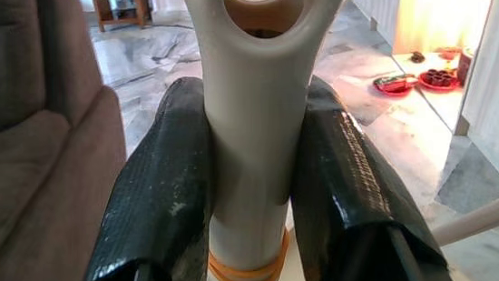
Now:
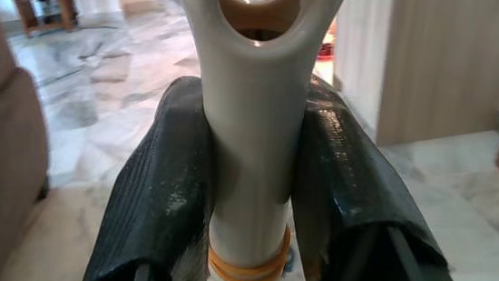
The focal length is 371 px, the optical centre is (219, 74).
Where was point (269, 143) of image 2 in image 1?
on the gripper
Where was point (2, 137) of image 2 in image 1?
[83, 176]
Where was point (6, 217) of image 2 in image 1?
[81, 270]
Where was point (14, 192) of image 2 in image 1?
[90, 239]
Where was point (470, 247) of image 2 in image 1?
out of view
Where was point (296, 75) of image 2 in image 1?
on the gripper
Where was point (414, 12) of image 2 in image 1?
out of view
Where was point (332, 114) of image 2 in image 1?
on the gripper
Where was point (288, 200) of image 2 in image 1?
on the gripper
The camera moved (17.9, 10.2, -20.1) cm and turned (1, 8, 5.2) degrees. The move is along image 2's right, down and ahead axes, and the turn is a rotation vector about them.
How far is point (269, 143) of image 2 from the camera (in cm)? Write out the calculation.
Same point in image 1: it moves with the camera, so can't triangulate
Depth by eye ≈ 7.0 cm
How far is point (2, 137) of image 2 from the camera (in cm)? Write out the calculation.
Same point in image 1: (83, 176)
Lens distortion: small
With the camera's turn undone = (83, 176) rotated by (-1, -8, -5.2) degrees = (31, 205)
Shift in y = 205 - 137 = 68 px
Pixels from centre = 205 - 74 = 131 px
Depth = (focal length × move down - pixels from centre × move ahead) / shift = (371 × 10.2 - 131 × (-20.1)) / 68 = (3784.2 - (-2633.1)) / 68 = 6417.3 / 68 = 94.4 cm
